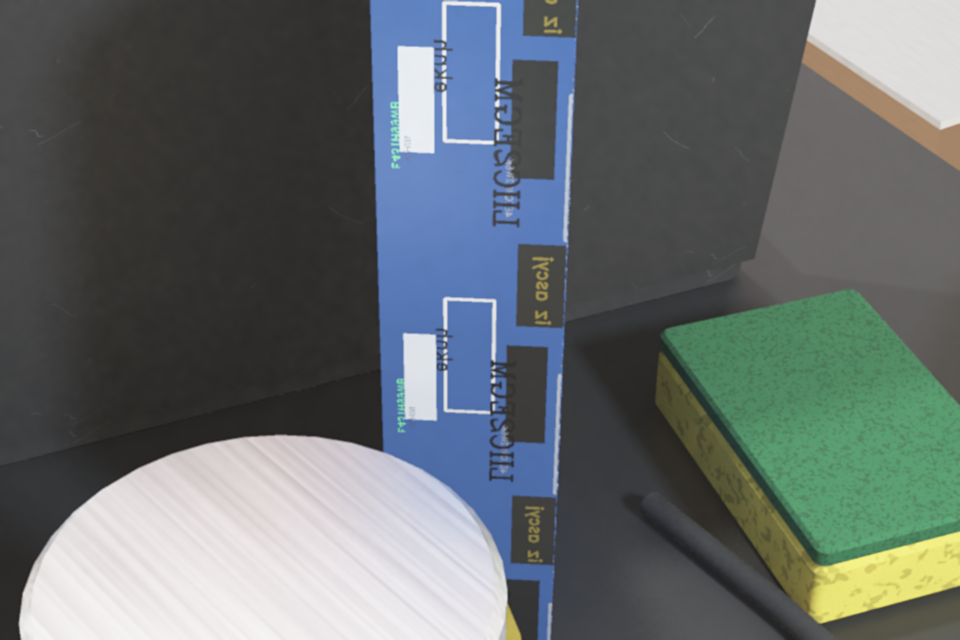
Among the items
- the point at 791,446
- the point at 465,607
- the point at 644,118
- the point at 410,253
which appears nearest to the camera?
the point at 465,607

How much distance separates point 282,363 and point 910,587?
6.90 inches

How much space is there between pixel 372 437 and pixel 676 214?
0.108 meters

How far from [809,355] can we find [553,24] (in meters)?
0.197

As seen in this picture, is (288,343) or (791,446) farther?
(288,343)

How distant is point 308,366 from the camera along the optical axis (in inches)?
20.55

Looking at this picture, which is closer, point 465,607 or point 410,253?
point 465,607

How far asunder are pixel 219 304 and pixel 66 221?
0.177ft

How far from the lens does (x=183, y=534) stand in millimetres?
321

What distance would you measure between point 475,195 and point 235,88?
11.3 centimetres

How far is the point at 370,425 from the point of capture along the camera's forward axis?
1.699 ft

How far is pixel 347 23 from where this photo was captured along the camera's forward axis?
1.458ft

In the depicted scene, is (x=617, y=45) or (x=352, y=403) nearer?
(x=617, y=45)

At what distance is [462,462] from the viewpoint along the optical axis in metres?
0.390

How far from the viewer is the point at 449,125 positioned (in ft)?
1.125

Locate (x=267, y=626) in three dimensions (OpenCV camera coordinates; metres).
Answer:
(-0.034, 0.049, 0.304)

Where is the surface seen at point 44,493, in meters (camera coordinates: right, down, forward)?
(-0.113, 0.045, 0.495)

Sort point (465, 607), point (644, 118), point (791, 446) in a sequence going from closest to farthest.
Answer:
point (465, 607)
point (791, 446)
point (644, 118)

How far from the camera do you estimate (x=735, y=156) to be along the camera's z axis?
1.748 ft

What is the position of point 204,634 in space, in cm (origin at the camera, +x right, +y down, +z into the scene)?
(-4.4, 5.0, 30.3)

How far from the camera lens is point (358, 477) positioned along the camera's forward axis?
0.333 meters

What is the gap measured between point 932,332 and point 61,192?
0.256m

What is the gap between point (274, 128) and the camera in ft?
1.502
